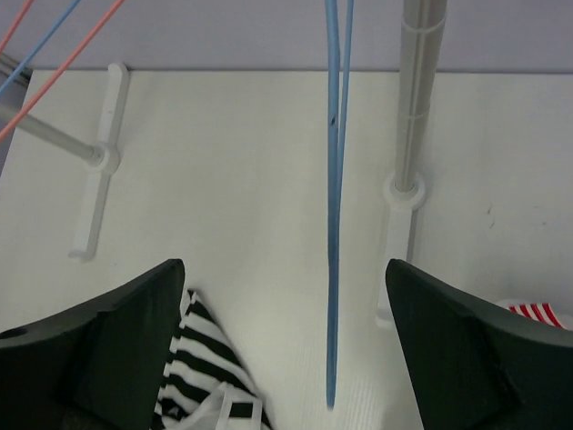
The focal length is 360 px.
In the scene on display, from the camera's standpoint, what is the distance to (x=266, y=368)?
19.80 inches

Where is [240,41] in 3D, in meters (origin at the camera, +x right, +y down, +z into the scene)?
(-0.070, -0.264, 0.542)

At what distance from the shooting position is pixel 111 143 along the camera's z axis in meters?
0.640

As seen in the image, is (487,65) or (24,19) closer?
(487,65)

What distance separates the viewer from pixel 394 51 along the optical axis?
506 millimetres

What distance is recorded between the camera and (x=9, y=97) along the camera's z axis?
750mm

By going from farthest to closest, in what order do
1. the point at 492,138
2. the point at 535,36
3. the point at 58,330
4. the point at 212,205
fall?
the point at 212,205 → the point at 492,138 → the point at 535,36 → the point at 58,330

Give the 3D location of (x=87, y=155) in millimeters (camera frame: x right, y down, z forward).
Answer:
(-335, -101, 599)

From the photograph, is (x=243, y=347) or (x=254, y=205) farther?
(x=254, y=205)

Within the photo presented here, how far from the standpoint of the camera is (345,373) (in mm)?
476

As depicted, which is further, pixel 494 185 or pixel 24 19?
pixel 24 19

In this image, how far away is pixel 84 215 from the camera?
2.012ft

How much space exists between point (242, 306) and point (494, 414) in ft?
1.577

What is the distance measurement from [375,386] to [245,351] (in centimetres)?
18.7

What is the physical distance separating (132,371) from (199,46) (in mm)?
576

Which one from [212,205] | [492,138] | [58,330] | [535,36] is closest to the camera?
[58,330]

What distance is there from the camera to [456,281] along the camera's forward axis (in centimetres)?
46.8

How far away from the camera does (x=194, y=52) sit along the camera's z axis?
0.590 metres

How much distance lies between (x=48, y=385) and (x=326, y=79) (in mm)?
580

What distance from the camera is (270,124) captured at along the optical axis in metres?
0.583

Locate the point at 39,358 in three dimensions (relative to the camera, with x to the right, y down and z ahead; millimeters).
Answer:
(-44, 26, 62)

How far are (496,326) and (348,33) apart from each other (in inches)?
19.08

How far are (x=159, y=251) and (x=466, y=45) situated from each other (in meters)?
0.543
